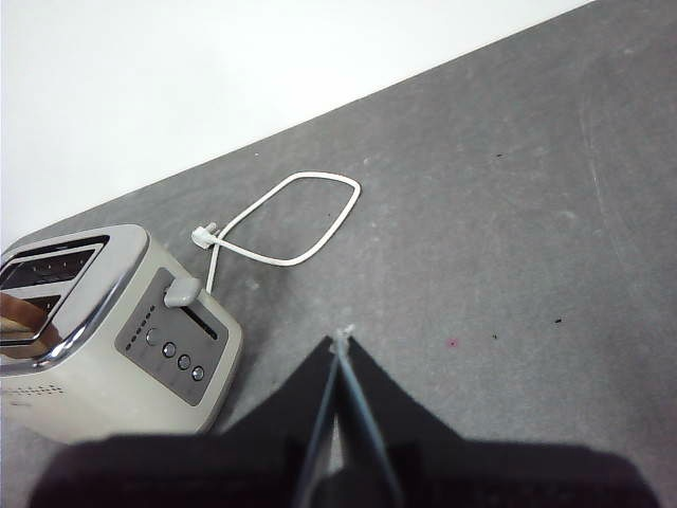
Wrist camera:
Locate the tabletop with one point. -> [509, 213]
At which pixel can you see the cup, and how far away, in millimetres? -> This photo doesn't show any cup.
